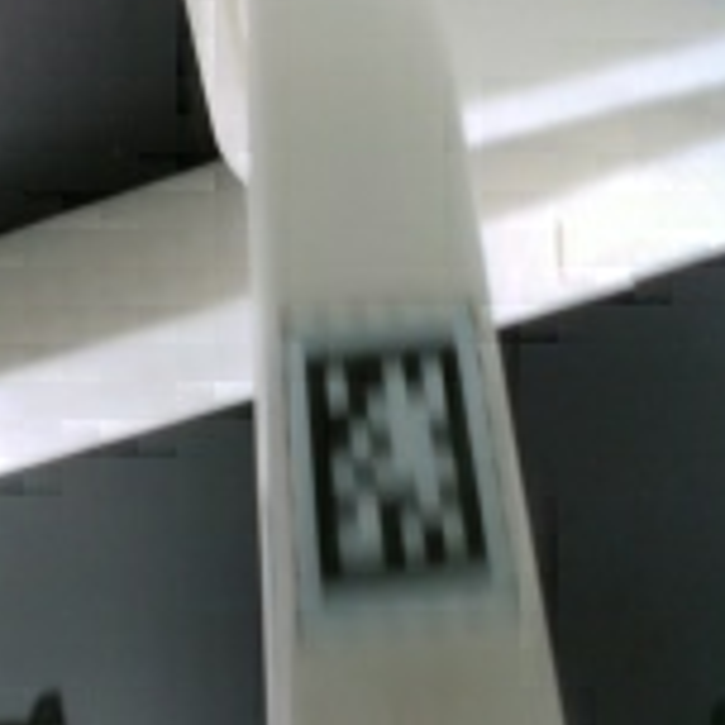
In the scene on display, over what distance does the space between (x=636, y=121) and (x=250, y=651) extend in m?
0.196

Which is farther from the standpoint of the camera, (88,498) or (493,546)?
(88,498)

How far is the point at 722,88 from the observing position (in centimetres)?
15.6

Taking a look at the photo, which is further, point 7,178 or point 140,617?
point 140,617

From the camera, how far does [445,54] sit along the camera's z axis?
117 millimetres

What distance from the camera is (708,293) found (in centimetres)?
21.9

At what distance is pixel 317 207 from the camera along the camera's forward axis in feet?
0.338

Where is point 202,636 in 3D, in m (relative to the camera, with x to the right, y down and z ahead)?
(-0.062, 0.060, 0.292)

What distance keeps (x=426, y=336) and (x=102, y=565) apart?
202 mm

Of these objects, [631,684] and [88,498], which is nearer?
[88,498]

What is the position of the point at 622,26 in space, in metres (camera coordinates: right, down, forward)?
(0.055, -0.040, 0.164)

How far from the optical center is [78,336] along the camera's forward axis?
0.576 ft

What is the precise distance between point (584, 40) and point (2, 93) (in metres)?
0.133

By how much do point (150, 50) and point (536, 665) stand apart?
0.126 meters

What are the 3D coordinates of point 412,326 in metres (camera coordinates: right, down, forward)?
(0.007, -0.003, 0.098)

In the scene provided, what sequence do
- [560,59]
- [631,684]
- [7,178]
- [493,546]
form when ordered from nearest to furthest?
[493,546] → [560,59] → [7,178] → [631,684]

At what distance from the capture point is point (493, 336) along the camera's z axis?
100mm

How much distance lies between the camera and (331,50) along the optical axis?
0.372 feet

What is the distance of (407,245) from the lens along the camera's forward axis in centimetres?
10.3

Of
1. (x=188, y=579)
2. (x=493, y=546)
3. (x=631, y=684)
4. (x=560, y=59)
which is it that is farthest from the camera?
(x=631, y=684)

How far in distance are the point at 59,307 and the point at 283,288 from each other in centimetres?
10.4

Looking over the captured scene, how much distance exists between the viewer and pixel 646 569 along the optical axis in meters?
0.285
